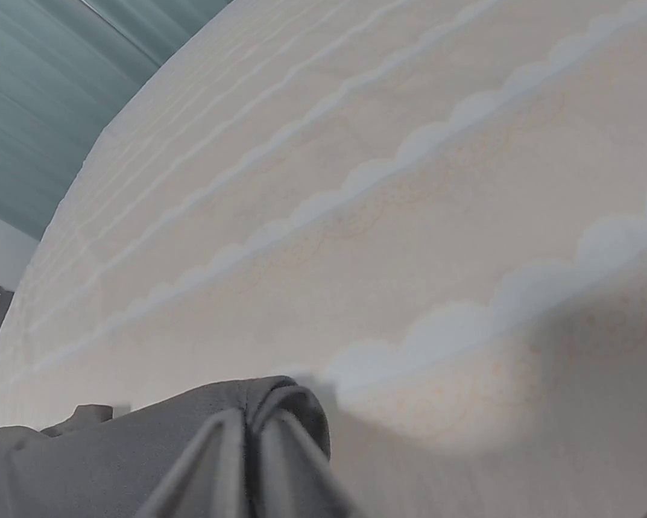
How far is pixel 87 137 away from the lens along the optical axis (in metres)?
1.28

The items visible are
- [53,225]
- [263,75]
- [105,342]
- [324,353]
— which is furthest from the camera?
[53,225]

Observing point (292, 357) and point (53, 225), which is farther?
point (53, 225)

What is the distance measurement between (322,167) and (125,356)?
16.6cm

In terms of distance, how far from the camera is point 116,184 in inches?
15.22

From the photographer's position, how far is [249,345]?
126 mm

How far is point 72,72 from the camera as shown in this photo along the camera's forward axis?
1.01 m

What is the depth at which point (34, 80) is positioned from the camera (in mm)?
948

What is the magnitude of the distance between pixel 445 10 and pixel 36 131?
6.341ft

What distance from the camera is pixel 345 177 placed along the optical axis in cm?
14.6

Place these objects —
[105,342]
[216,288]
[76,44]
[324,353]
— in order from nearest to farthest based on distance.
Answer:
1. [324,353]
2. [216,288]
3. [105,342]
4. [76,44]

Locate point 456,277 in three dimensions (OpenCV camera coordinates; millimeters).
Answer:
(43, 6, 100)

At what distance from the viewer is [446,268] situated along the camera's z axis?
102 mm

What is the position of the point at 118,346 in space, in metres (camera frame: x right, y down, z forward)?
(-0.135, 0.061, 0.176)

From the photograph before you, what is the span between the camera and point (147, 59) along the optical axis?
1111 millimetres

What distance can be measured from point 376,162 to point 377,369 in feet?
0.29

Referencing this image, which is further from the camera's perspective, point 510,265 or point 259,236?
point 259,236

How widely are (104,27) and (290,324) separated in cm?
158.9

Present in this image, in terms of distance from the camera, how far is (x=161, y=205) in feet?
0.81

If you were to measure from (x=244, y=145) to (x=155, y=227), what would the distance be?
10.1cm

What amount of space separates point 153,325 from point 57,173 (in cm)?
194.1

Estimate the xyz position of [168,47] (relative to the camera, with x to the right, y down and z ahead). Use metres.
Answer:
(-0.643, -0.956, 1.106)

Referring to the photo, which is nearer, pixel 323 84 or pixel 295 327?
pixel 295 327
